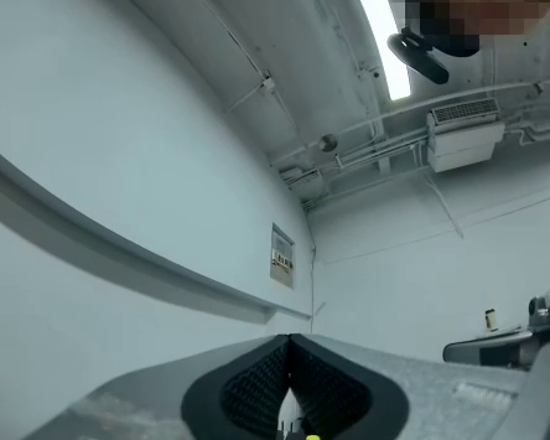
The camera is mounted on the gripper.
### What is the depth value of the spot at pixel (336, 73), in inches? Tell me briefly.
The z-distance from the camera to the spot at pixel (336, 73) is 63.7 inches.

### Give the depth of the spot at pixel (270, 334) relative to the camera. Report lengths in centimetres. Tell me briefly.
In this image, the depth of the spot at pixel (270, 334) is roughly 134.8 centimetres.

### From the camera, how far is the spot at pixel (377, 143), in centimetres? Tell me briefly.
The camera is separated from the spot at pixel (377, 143) by 202.0 centimetres.

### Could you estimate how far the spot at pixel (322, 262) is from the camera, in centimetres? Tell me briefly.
The spot at pixel (322, 262) has a depth from the camera of 226.4 centimetres.

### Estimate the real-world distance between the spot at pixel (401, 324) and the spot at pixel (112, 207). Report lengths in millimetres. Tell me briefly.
Straight-line distance, the spot at pixel (401, 324) to the spot at pixel (112, 207): 2278 millimetres.

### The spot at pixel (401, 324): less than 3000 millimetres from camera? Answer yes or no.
Yes.

